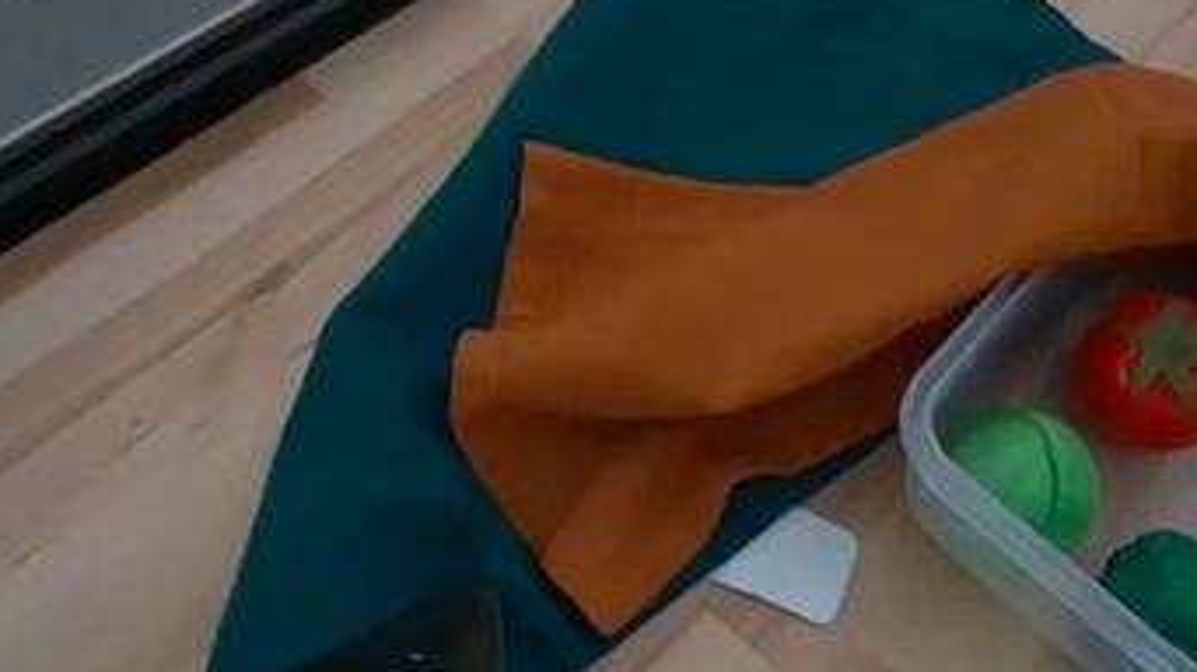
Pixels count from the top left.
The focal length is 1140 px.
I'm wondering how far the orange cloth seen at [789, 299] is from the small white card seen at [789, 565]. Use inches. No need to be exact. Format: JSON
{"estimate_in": 3}
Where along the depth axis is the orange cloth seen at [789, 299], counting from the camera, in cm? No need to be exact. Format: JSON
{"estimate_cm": 37}
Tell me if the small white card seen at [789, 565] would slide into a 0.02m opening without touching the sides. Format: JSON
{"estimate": false}
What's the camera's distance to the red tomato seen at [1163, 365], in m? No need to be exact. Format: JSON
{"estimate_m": 0.37}
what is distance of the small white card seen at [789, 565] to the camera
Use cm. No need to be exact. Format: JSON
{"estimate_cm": 37}
